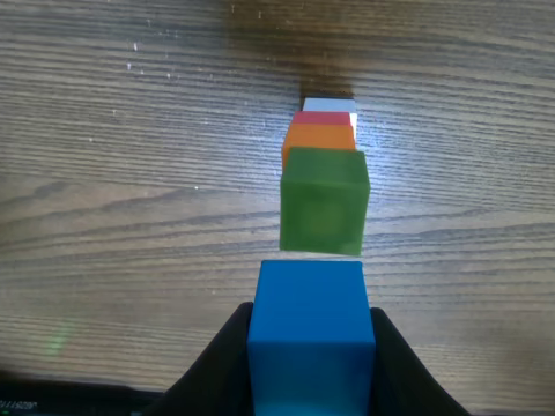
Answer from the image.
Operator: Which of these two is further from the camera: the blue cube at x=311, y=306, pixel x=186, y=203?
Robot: Pixel x=186, y=203
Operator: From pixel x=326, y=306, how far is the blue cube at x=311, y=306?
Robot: 0.3 centimeters
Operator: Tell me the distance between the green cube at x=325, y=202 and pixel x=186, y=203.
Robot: 14.4 centimeters
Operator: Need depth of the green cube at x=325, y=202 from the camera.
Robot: 11.4 centimeters
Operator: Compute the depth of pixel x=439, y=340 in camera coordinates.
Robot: 27.2 centimeters
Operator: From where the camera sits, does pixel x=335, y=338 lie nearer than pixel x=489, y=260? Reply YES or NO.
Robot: YES
